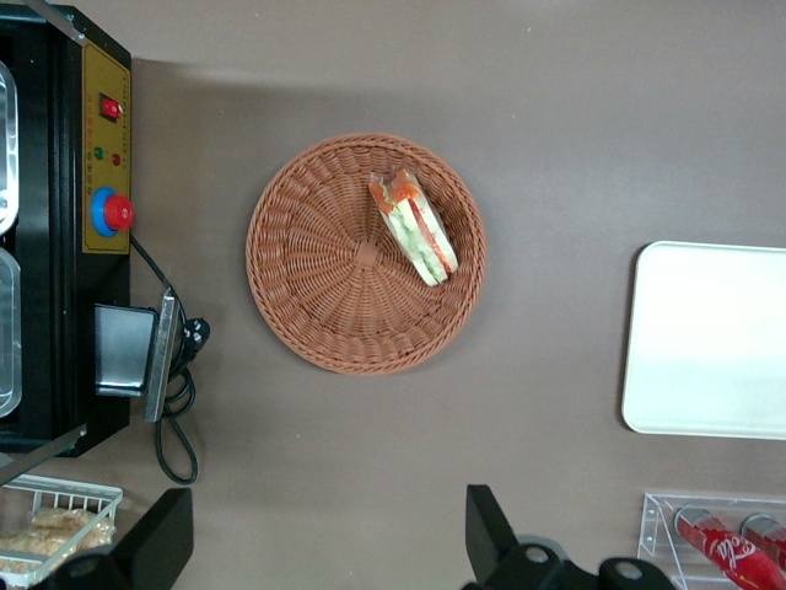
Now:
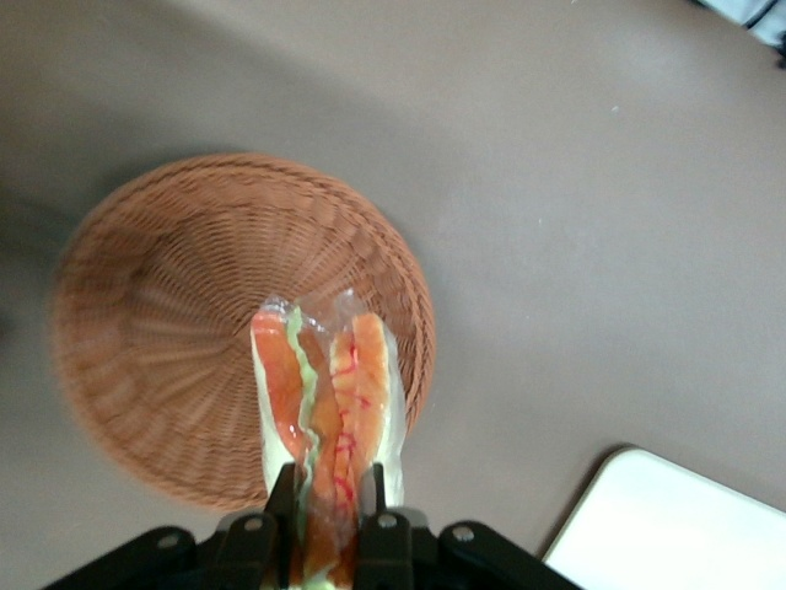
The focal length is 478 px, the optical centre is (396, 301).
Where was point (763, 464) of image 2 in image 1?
[758, 219]
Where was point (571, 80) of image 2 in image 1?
[493, 26]
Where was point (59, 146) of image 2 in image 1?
[220, 190]
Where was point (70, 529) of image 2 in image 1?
[297, 436]
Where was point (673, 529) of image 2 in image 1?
[715, 293]
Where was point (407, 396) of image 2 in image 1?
[473, 247]
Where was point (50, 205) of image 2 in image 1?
[225, 226]
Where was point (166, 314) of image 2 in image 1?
[309, 262]
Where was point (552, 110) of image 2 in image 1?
[489, 48]
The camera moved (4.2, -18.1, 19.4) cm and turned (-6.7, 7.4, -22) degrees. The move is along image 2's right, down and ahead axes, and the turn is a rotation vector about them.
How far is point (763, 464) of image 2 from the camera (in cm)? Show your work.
Match in image 1: (758, 219)
Lens distortion: small
Without the rotation = (758, 219) rotated by (6.7, -7.4, 22) degrees = (687, 292)
Parallax in y = 292 - 464 = -172 px
Pixels from centre = 292 - 301 = -9 px
Depth = (focal length × move down - pixels from centre × move ahead) / parallax = (478 × (-18.1) - (-9) × 19.4) / (-172) = (-8651.8 - (-174.6)) / (-172) = -8477.2 / (-172) = 49.3 cm
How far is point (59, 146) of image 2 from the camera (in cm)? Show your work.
Match in image 1: (220, 190)
Lens distortion: small
Without the rotation = (220, 190) rotated by (6.7, -7.4, 22) degrees = (210, 46)
Parallax in x = 210 - 59 = 151 px
Pixels from centre = 210 - 396 = -186 px
Depth = (focal length × move right - pixels from centre × move ahead) / parallax = (478 × 4.2 - (-186) × 19.4) / 151 = (2007.6 - (-3608.4)) / 151 = 5616 / 151 = 37.2 cm
